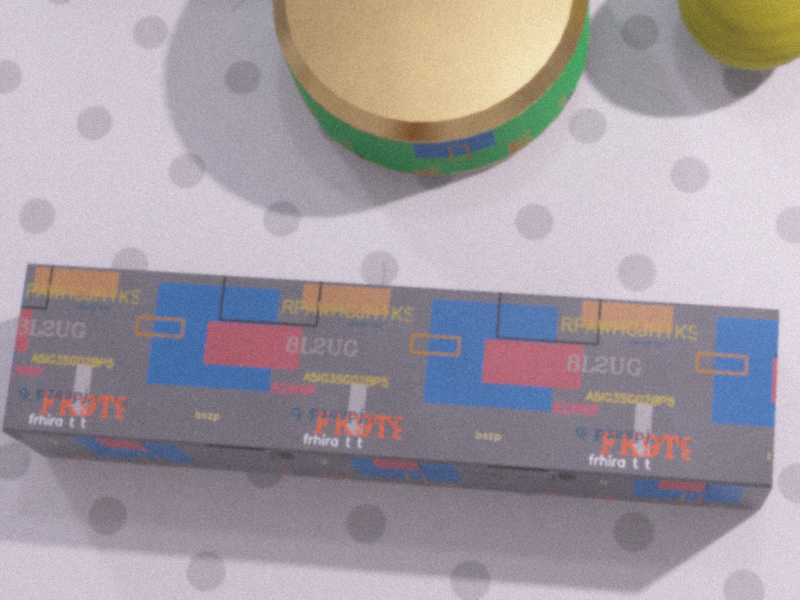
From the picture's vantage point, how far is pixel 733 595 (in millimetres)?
460

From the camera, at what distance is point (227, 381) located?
450mm

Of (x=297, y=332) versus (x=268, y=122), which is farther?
(x=268, y=122)

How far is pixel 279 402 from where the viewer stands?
0.447 meters

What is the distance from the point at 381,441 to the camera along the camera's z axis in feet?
1.448

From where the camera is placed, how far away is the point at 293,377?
1.470 feet

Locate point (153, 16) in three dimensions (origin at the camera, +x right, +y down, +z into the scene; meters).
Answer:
(-0.072, -0.082, 0.520)

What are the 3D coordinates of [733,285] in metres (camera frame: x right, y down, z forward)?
(0.089, -0.004, 0.481)

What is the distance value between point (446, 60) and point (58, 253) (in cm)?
12.4

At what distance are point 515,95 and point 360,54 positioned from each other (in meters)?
0.043

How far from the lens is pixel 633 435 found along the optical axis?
435 mm

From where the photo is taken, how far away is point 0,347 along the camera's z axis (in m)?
0.499

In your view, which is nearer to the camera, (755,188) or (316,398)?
(316,398)

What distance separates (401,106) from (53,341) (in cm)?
10.8

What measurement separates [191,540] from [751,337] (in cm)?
15.7

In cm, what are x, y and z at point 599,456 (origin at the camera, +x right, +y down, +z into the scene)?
(4.8, 3.8, 43.5)

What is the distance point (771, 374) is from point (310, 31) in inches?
5.91

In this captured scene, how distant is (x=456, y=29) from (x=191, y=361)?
111mm

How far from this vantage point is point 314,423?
44.4 centimetres

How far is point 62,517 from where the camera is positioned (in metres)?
0.484

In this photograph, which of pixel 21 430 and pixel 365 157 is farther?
pixel 365 157
